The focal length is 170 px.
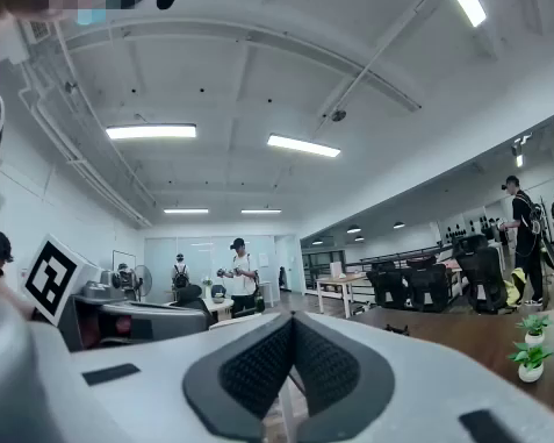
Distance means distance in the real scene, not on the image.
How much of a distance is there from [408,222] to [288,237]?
4118 mm

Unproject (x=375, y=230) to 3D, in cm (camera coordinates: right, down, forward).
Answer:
(322.3, 29.4, 521.1)

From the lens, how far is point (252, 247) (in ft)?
19.827

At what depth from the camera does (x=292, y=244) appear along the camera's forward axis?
6471mm

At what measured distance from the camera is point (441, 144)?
76.95 inches

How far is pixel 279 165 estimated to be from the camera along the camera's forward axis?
4595 mm

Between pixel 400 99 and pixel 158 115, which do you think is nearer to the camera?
pixel 400 99

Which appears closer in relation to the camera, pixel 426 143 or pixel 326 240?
pixel 426 143

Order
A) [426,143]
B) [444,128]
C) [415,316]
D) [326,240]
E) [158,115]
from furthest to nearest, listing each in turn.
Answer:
1. [326,240]
2. [158,115]
3. [426,143]
4. [444,128]
5. [415,316]

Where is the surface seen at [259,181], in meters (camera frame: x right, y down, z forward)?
(-0.552, -1.236, 5.436)

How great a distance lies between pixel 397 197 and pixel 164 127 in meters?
4.005

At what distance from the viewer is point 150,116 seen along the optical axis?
2.545 m

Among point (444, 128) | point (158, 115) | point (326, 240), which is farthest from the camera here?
point (326, 240)

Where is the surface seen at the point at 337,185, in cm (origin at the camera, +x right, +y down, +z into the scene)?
(167.2, -101.6, 466.4)

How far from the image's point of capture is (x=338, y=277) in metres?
3.501

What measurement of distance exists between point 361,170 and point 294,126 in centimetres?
185.2

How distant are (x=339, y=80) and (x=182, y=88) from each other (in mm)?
2388

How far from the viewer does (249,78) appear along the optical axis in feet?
7.136

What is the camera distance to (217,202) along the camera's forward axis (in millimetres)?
6215

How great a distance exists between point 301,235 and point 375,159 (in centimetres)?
380.0

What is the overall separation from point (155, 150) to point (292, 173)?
3.565 metres

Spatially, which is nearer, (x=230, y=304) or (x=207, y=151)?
(x=230, y=304)

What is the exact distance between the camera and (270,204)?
659.9 centimetres
